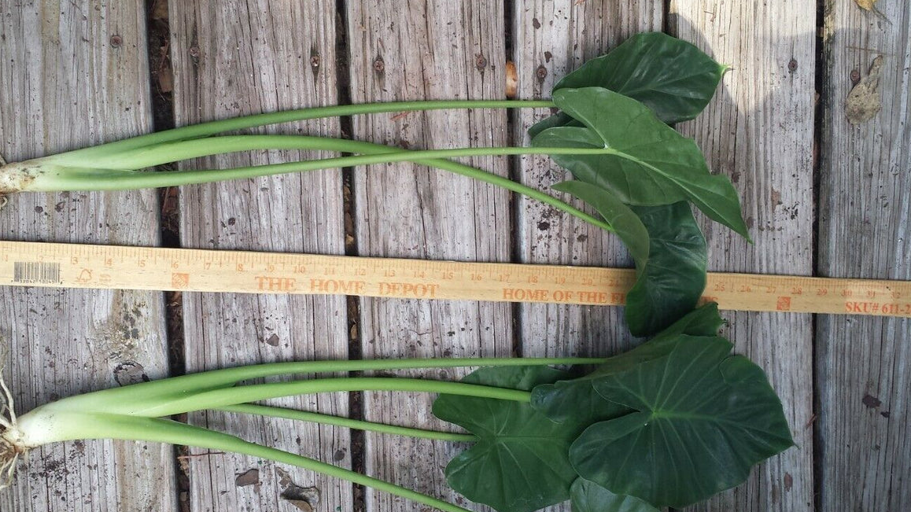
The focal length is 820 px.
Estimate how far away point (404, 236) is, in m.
0.774
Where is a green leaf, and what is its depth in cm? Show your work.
Position in the image: (681, 424)
Edge pixels: (572, 461), (775, 395)
Span in the image = √((775 − 572)² + (461 − 395)²) = 213 px
True span ≈ 17.5 cm
Depth = focal length × true span / span in the image = 820 × 17.5 / 213 = 67.4 cm
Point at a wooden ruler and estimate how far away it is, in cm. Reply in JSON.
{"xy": [437, 281], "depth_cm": 76.7}
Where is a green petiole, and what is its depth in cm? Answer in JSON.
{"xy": [277, 454], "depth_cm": 71.7}
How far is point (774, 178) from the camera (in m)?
0.818
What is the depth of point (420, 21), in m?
0.770
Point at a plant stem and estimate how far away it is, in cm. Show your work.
Position in the image: (228, 174)
Edge pixels: (1, 170), (614, 151)
Span in the image = √((614 − 1)² + (170 − 151)²) = 613 px
True span ≈ 53.6 cm
Depth = focal length × true span / span in the image = 820 × 53.6 / 613 = 71.7 cm
